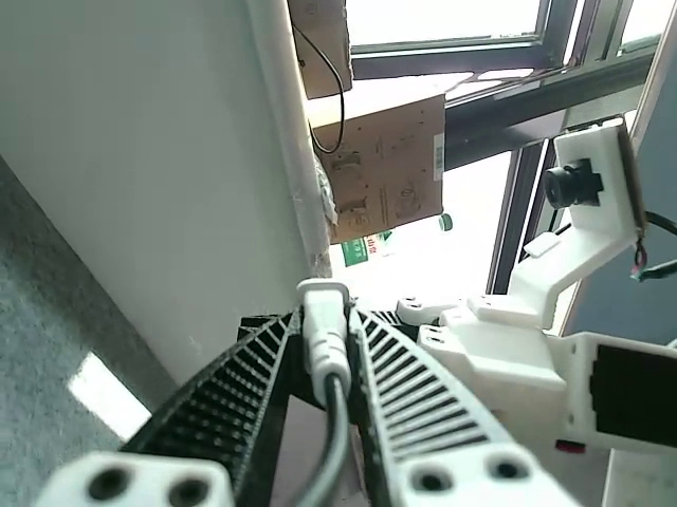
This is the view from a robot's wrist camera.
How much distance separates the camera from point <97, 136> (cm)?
It's 42.7 cm away.
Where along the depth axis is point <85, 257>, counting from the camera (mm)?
I'd say 508 mm.
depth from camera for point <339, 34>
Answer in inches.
17.8 in or so.
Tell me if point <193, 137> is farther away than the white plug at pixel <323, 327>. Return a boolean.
true
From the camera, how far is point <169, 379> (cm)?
Point <169, 379> sits about 66.9 cm away.
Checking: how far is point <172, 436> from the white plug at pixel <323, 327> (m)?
~0.050 m
